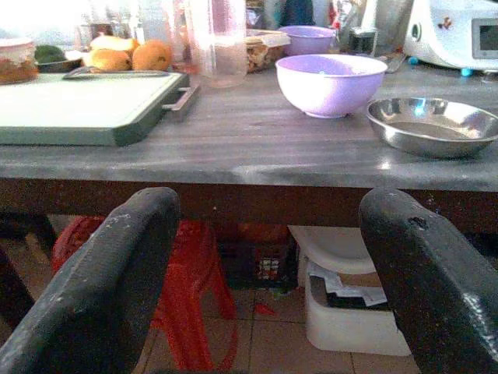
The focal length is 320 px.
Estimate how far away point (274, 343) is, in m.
0.901
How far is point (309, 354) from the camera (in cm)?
87.0
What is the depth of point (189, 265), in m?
0.574
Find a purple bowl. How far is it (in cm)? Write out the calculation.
Pixel: (331, 82)
Opposite edges: (279, 86), (379, 86)
Apparent span = 379 - 279 = 100 px
Physical span ≈ 12.1 cm
Depth = focal length × physical span / apparent span = 320 × 12.1 / 100 = 38.7 cm
